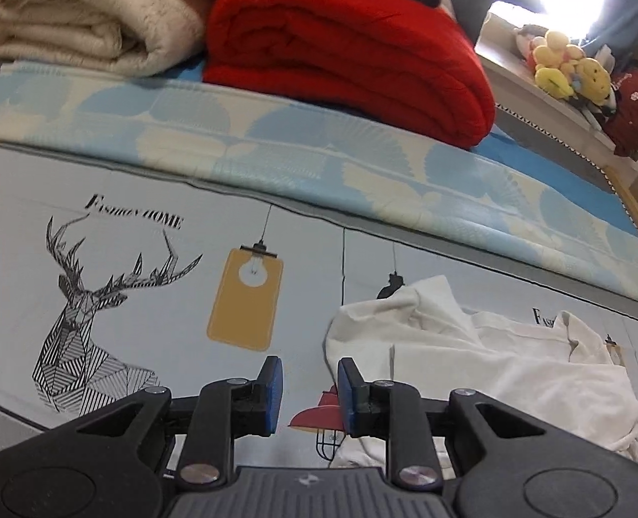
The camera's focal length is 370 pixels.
> Depth reading at point (x=339, y=277)?
42.0 cm
> Is point (x=105, y=256) or is point (x=117, y=162) the farther one from the camera?
Point (x=117, y=162)
> How far is point (x=262, y=260) from me, looking through this camera?
40.2 cm
> Estimate the camera's range to point (x=139, y=244).
36.5 cm
> What distance is there between point (x=117, y=162) and point (x=105, y=256)?
16.3 cm
> Measure point (x=139, y=244) to point (x=123, y=353), straight line.
12.7 cm
> What depth does the camera see point (x=40, y=229) at?
33.2 cm
> Give me the depth of point (x=123, y=353).
28.7 cm
